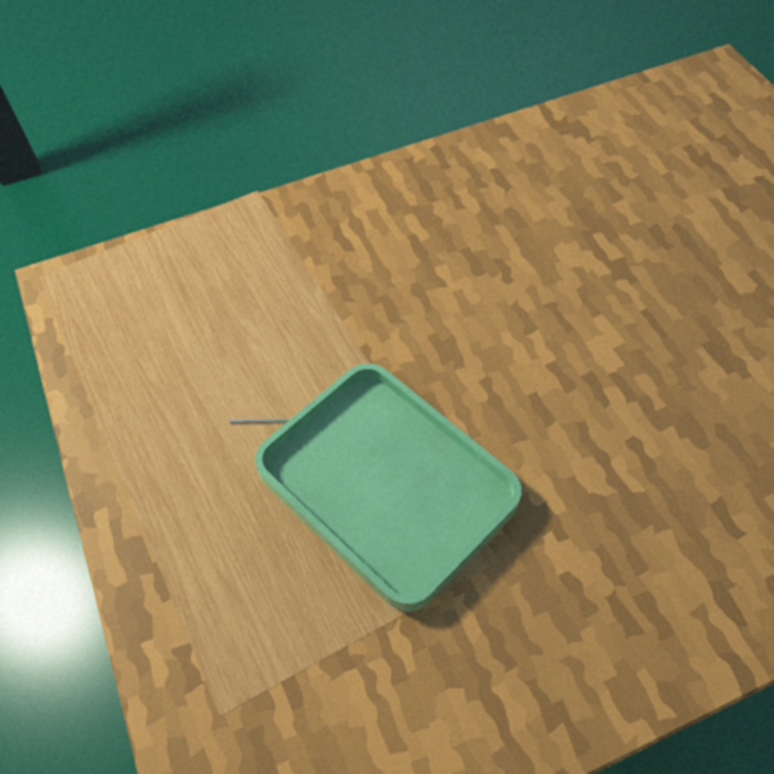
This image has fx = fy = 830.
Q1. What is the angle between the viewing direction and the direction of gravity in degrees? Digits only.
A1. 32

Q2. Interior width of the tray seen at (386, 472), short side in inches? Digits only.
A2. 6.0

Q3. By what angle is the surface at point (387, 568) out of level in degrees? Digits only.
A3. 0

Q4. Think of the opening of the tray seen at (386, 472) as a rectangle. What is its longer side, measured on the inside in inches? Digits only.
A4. 8.0

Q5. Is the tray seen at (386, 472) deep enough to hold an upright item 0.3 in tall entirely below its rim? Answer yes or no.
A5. Yes.

